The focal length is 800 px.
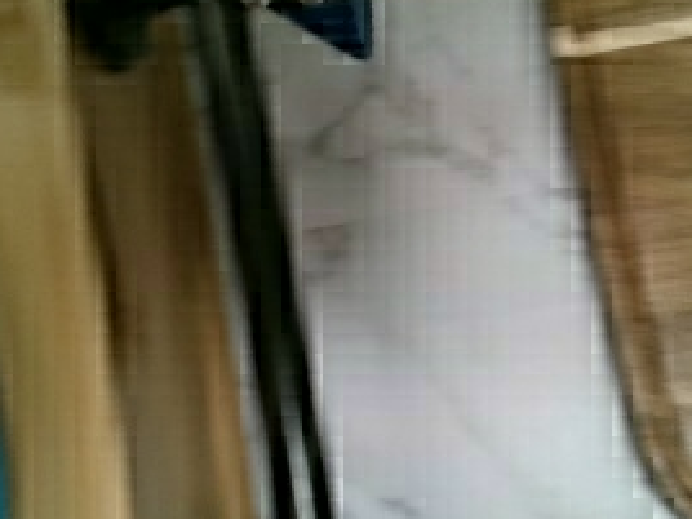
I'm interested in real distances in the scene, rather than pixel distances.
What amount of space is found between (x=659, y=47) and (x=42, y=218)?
0.853 feet

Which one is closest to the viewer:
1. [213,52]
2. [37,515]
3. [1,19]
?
[37,515]

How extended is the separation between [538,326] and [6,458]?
21.4 cm

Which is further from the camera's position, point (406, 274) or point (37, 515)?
point (406, 274)

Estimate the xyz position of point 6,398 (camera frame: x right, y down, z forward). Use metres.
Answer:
(-0.098, 0.041, 0.240)

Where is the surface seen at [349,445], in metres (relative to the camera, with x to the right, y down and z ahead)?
(0.002, 0.082, 0.354)

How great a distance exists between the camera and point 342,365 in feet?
1.181

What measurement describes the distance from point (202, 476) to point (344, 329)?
90 mm

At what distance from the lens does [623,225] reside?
334 millimetres

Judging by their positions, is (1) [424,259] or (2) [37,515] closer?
(2) [37,515]

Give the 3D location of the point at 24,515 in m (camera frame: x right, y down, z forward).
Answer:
(-0.091, 0.073, 0.235)

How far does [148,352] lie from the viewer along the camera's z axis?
288 millimetres

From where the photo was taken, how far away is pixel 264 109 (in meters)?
0.296

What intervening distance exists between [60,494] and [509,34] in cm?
26.7

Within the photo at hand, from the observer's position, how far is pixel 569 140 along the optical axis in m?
0.353

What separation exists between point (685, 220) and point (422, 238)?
0.375 feet

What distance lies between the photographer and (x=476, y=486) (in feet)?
1.122

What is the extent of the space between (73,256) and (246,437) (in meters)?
0.143

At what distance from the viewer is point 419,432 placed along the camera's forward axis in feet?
1.147

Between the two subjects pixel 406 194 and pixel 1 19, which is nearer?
pixel 1 19

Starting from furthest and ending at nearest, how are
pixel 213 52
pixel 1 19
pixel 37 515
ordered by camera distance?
pixel 213 52 → pixel 1 19 → pixel 37 515

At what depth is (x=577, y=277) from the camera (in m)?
0.347

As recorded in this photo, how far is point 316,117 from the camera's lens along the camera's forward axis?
0.378 meters
